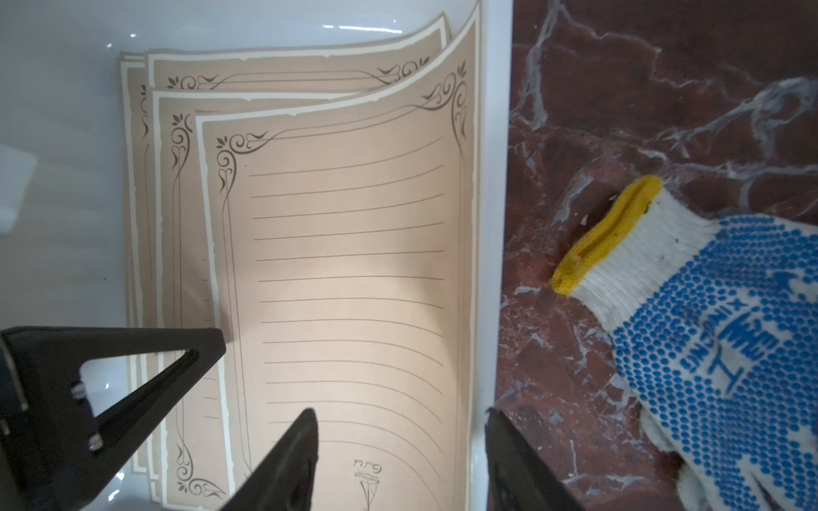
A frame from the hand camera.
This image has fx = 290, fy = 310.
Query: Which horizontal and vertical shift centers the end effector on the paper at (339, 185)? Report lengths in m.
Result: Left by 0.036 m and up by 0.048 m
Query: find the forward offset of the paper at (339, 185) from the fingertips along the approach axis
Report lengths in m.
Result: 0.103 m
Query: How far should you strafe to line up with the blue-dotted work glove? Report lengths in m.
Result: Right by 0.157 m
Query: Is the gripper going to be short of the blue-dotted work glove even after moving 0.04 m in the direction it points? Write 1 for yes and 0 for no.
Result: 1
